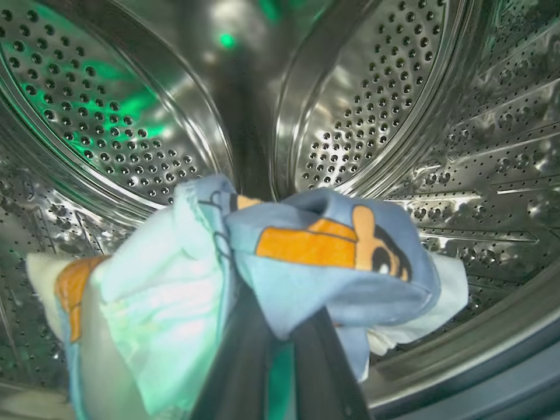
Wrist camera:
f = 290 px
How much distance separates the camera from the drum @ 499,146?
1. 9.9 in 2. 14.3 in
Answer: 1
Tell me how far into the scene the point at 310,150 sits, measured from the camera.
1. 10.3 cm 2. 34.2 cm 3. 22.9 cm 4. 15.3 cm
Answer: 2
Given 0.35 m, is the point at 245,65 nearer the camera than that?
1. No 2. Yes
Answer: 2
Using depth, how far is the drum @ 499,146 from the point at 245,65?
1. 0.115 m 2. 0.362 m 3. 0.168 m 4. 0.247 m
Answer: 4
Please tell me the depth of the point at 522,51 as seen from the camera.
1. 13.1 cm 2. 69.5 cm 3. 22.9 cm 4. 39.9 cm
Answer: 3
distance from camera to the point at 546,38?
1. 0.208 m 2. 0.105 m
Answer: 1
